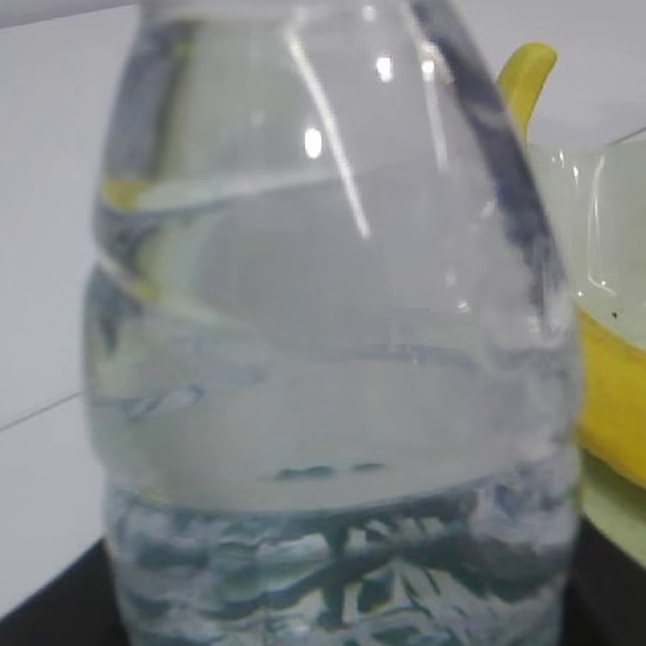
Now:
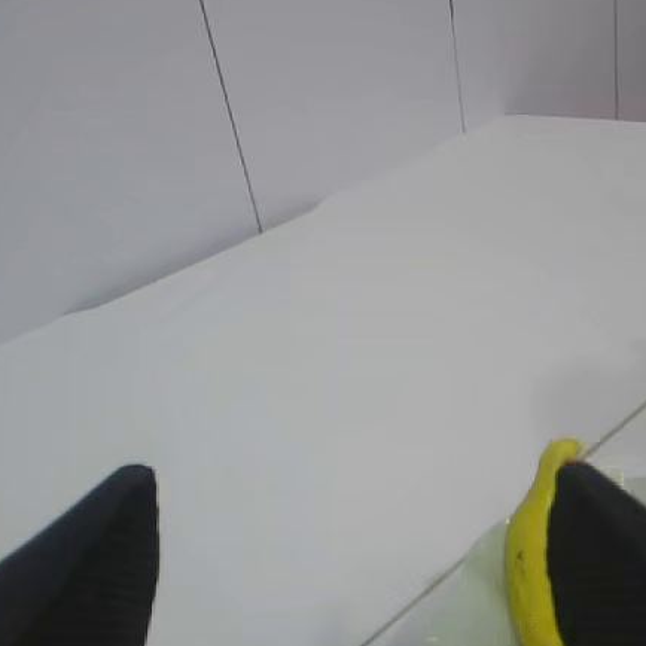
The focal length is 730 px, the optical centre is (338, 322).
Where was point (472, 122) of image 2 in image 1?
out of view
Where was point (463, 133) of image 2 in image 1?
out of view
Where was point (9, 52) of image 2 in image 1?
out of view
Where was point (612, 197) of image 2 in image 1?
out of view
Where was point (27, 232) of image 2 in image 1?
out of view
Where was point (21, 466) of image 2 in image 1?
out of view
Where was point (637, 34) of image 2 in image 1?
out of view
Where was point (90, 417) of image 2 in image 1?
out of view
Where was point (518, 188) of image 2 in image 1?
out of view
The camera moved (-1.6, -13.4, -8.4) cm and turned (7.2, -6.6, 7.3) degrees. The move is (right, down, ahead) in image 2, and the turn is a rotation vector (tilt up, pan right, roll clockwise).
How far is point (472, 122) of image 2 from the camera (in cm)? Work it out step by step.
In image 1: out of view, so can't triangulate
Depth ~ 120.7 cm
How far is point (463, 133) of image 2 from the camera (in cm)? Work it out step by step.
In image 1: out of view, so can't triangulate
Depth ~ 120.1 cm
